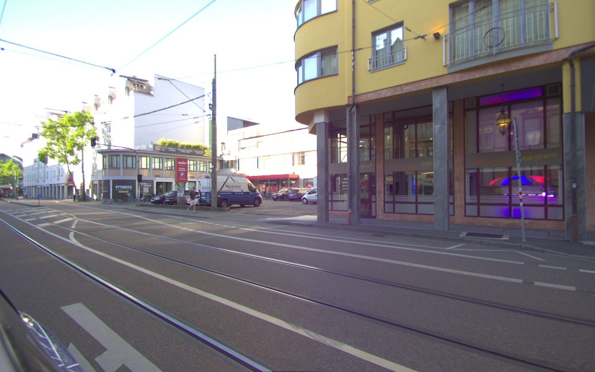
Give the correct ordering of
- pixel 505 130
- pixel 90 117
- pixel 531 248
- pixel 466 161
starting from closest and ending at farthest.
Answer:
pixel 531 248, pixel 505 130, pixel 466 161, pixel 90 117

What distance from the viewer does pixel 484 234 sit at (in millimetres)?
12061

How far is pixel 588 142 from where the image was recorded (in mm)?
8360

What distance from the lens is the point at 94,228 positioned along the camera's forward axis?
15.8 m

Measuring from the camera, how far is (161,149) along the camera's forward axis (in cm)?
4317

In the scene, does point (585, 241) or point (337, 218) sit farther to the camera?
point (337, 218)

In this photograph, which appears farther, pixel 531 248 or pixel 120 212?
pixel 120 212

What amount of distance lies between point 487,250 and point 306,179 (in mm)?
32331

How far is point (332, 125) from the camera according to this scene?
1623 cm

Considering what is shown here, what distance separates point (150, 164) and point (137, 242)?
3355 cm

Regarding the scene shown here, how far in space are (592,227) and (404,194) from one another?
9064mm

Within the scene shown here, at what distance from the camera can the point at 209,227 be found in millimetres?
16588

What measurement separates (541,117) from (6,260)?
17.1 meters

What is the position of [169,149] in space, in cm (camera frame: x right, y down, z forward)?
(-1750, -490, 4406)

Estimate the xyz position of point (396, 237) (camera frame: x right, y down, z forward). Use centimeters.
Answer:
(378, 186, 1126)

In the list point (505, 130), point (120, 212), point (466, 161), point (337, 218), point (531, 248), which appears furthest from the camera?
point (120, 212)

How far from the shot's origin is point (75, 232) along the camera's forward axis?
46.2 feet

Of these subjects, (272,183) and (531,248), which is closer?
(531,248)

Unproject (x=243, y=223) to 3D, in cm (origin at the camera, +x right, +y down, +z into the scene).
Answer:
(-290, 222, 1816)

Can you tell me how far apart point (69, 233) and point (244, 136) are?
37.1 meters

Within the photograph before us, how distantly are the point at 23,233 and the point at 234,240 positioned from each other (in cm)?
987

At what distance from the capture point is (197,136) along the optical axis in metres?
53.5

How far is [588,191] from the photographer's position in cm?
834
